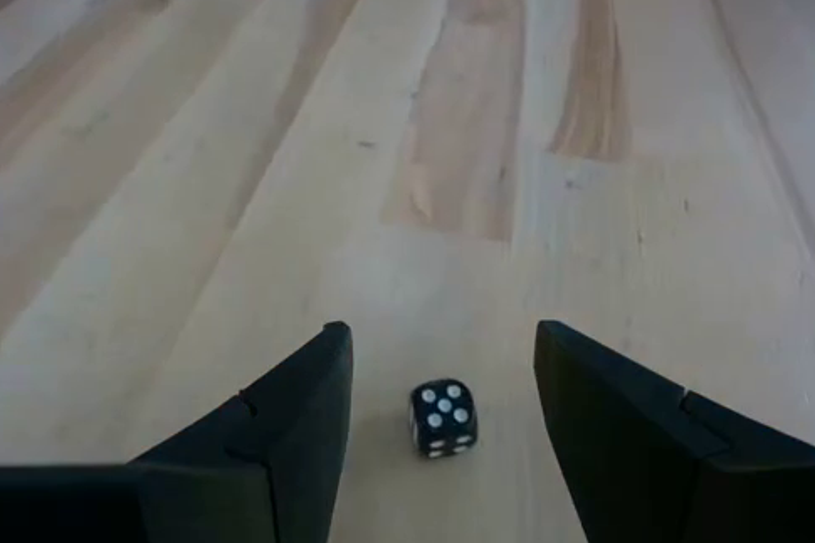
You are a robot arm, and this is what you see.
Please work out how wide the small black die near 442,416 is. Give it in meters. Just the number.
0.014
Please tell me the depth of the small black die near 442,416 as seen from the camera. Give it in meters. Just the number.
0.124
